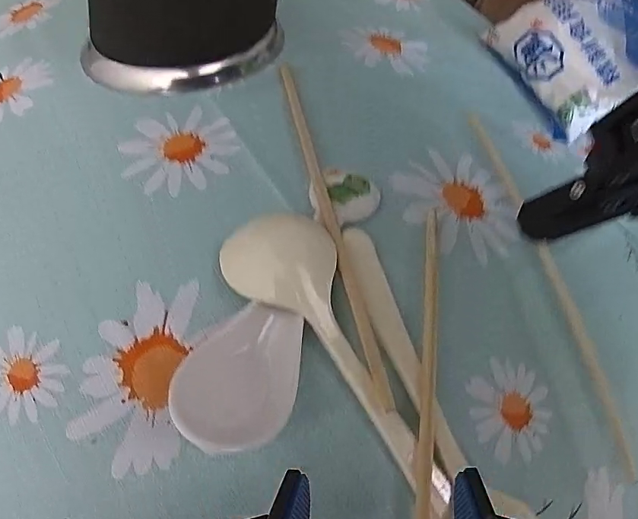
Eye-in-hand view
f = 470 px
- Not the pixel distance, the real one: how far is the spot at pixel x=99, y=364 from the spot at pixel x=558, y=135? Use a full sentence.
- distance from the spot at pixel x=99, y=364 to the spot at pixel x=558, y=135 is roughly 11.3 inches
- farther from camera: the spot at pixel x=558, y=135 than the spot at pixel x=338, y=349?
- yes
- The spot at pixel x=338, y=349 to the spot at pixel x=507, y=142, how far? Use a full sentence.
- The real-world distance between the spot at pixel x=338, y=349 and the spot at pixel x=507, y=142 is approximately 6.8 inches.
